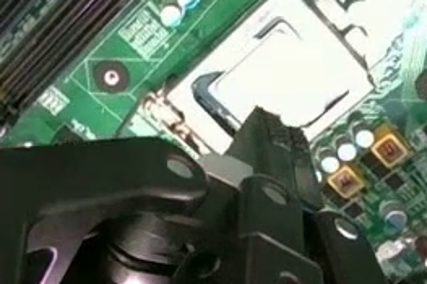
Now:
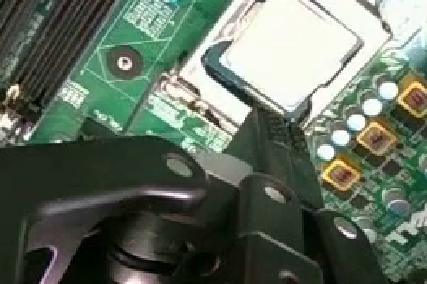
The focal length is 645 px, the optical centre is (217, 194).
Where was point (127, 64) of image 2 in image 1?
[114, 78]
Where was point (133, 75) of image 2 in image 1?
[118, 90]
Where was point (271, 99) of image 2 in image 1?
hidden
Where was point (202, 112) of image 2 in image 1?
[182, 136]
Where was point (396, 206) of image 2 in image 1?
hidden
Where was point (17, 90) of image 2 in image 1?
out of view
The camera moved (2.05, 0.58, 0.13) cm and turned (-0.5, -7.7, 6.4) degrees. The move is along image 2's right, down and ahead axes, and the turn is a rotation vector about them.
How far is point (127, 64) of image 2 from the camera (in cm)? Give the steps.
Same point in image 1: (114, 78)
Lens distortion: small
Corrected for the turn = (114, 78) rotated by (0.5, 7.7, -6.4) degrees = (189, 81)
Disparity in x = 189 - 127 = 62 px
Pixels from centre = 189 - 217 = -28 px
Depth = (focal length × move right - pixels from centre × move ahead) / disparity = (645 × 2.05 - (-28) × 0.13) / 62 = (1322.25 - (-3.64)) / 62 = 1325.89 / 62 = 21.4 cm
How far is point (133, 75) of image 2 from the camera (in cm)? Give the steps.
Same point in image 1: (118, 90)
Lens distortion: small
Corrected for the turn = (118, 90) rotated by (0.5, 7.7, -6.4) degrees = (194, 92)
Disparity in x = 194 - 133 = 61 px
Pixels from centre = 194 - 217 = -23 px
Depth = (focal length × move right - pixels from centre × move ahead) / disparity = (645 × 2.05 - (-23) × 0.13) / 61 = (1322.25 - (-2.99)) / 61 = 1325.24 / 61 = 21.7 cm
